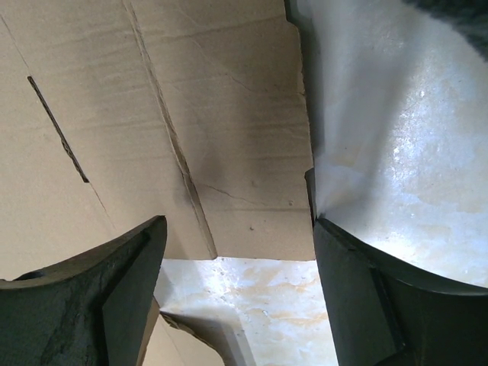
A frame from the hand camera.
end effector tip to the brown cardboard box at <173, 97> distance: 67mm.
